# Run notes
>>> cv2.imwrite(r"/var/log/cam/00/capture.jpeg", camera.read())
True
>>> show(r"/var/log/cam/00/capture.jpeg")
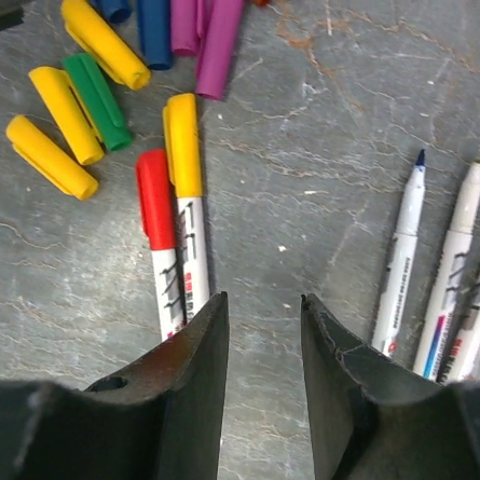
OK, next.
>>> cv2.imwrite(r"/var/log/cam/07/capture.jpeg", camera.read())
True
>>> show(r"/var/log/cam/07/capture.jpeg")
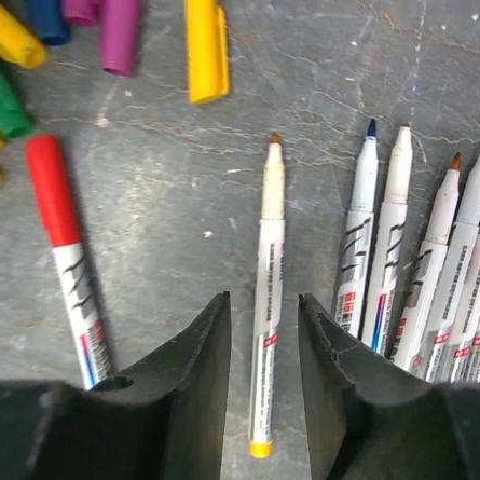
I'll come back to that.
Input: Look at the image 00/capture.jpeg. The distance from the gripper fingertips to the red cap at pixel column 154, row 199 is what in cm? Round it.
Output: 7
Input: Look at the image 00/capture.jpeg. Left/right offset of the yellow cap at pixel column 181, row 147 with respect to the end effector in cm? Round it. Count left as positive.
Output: 3
